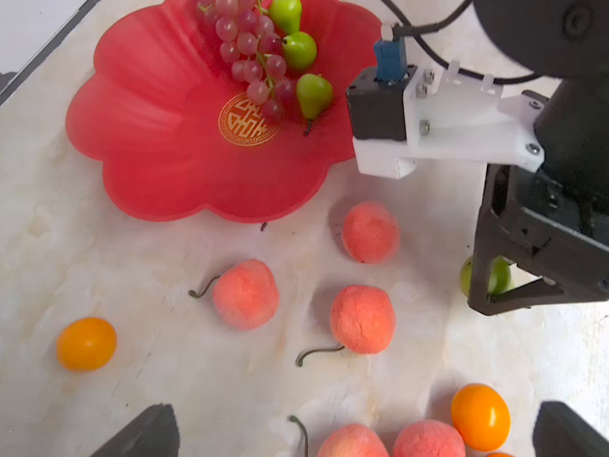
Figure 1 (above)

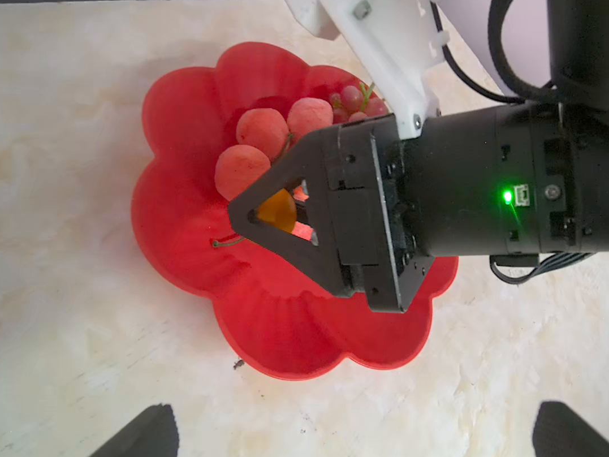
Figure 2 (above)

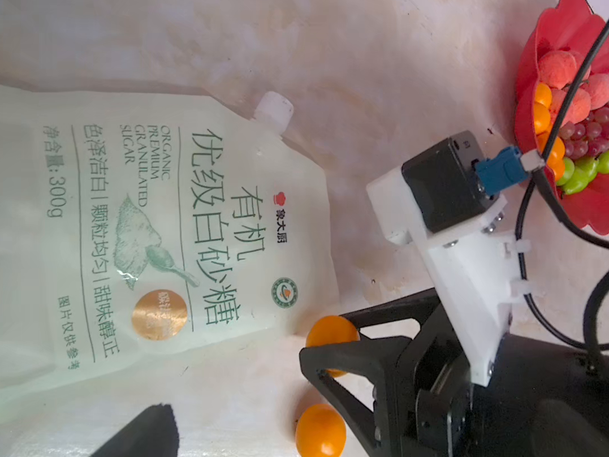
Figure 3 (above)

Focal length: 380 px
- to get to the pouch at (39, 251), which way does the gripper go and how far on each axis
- 13.1 cm left, 0.1 cm up, 7.6 cm forward.
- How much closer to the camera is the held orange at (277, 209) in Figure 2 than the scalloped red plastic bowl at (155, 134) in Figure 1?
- 13.4 cm.
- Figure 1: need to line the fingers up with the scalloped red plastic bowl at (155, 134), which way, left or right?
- Left.
